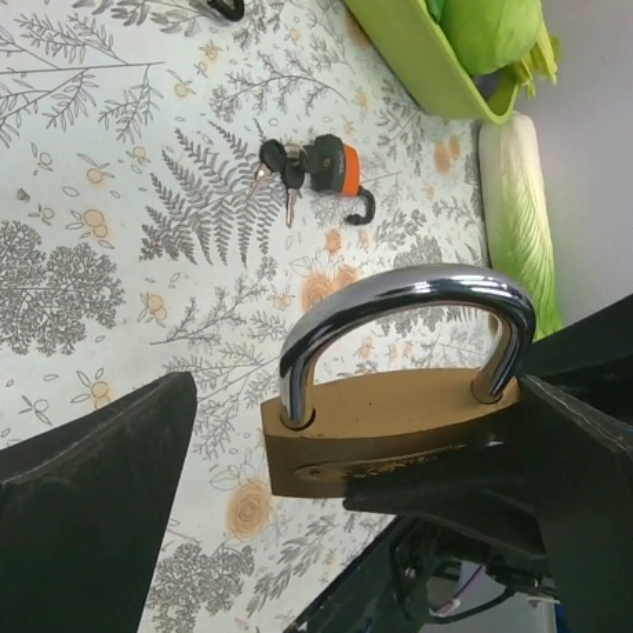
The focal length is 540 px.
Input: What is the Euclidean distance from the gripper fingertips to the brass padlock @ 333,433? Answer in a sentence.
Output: Measured at the fingertips, my distance to the brass padlock @ 333,433 is 0.8 in.
